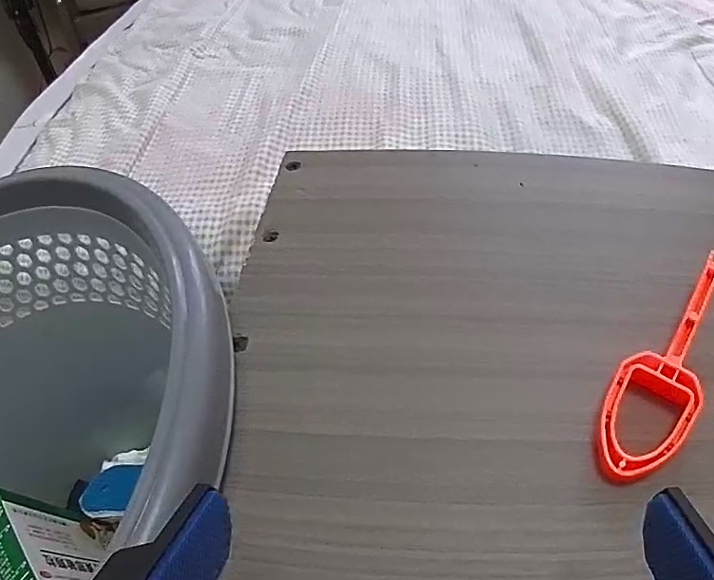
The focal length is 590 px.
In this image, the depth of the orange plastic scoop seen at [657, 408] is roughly 18.0 centimetres.
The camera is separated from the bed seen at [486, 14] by 59.4 centimetres.
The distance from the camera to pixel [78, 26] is 115.5 centimetres.
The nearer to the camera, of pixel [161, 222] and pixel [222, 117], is pixel [161, 222].
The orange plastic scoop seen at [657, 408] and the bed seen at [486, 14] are 54.6 centimetres apart.
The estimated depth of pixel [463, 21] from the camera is 58.5 centimetres.
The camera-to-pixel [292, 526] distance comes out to 17.3 centimetres.
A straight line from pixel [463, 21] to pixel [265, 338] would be 50.1 centimetres long.
